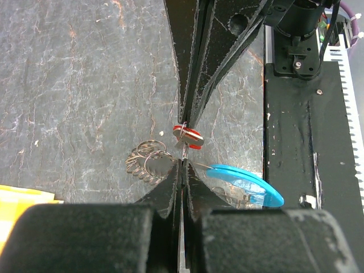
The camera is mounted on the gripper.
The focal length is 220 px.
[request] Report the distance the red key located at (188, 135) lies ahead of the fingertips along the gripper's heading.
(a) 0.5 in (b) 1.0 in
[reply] a
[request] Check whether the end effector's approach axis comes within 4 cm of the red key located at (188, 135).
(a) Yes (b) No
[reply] a
